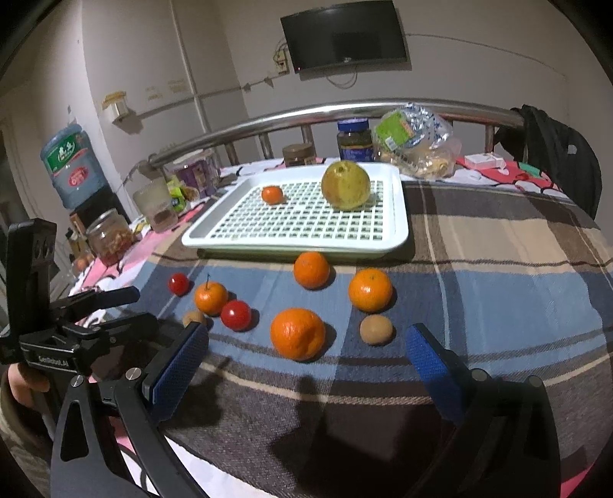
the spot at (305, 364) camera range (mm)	184
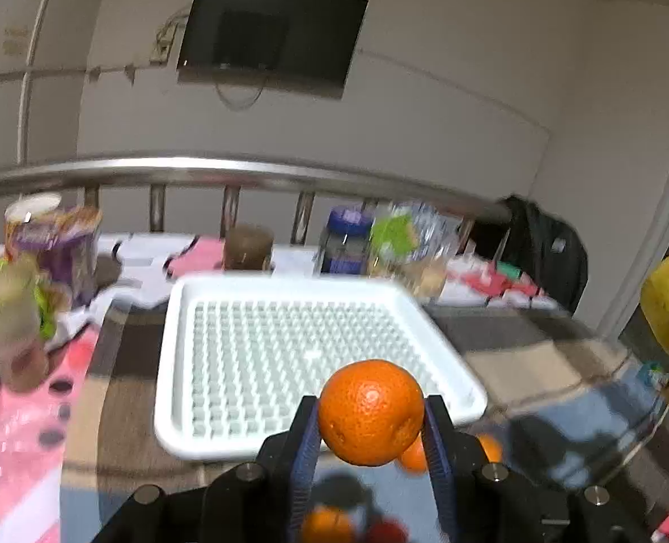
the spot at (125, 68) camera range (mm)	1190
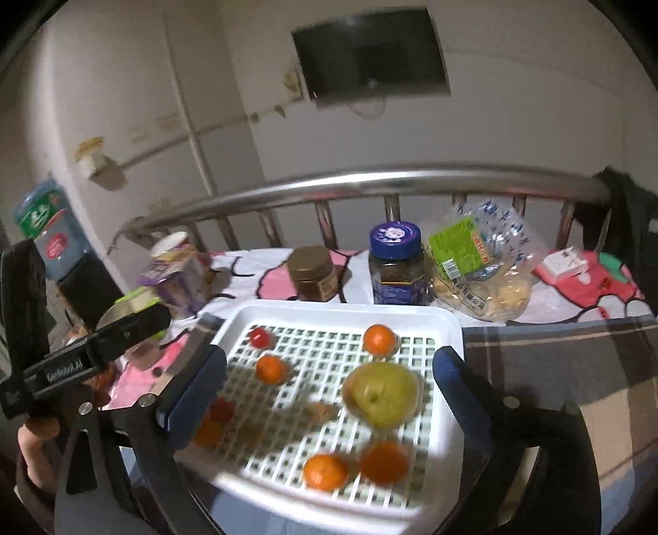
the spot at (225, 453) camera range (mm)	211
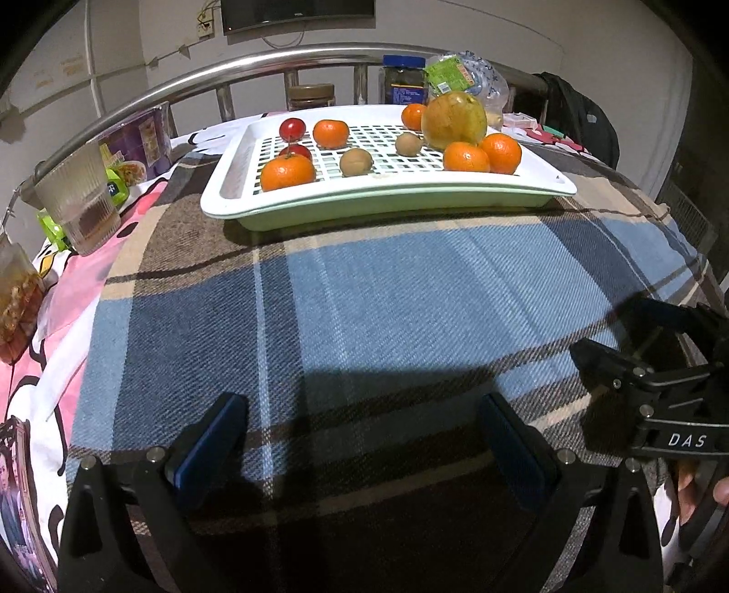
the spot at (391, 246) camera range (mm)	171
